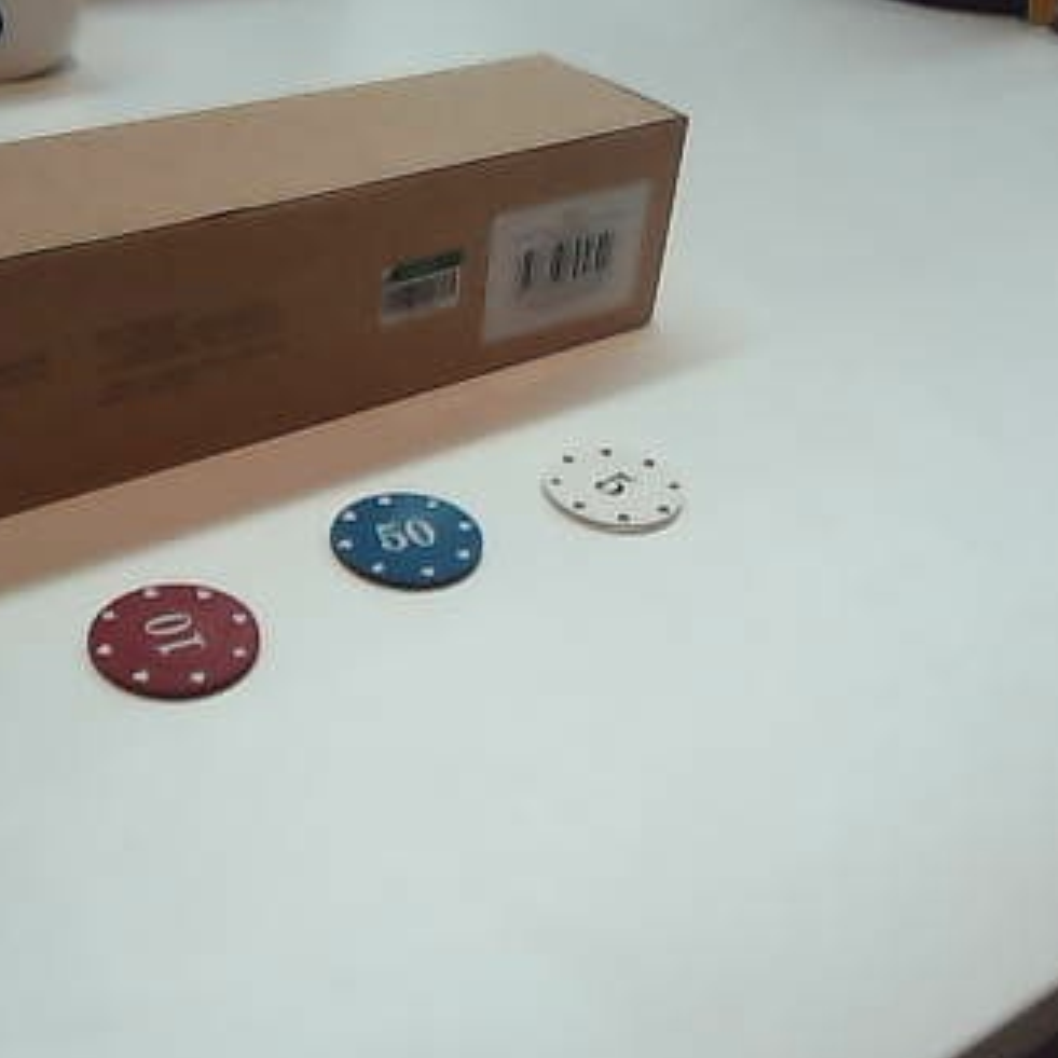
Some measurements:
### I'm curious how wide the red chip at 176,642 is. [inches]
Around 1.5 inches, I'd say.

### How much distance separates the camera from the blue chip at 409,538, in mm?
The depth is 371 millimetres.

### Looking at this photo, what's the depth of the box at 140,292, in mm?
358 millimetres or so.

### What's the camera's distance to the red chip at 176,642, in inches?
Roughly 13.1 inches.

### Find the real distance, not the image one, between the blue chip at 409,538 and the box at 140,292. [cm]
Just about 8.9 centimetres.

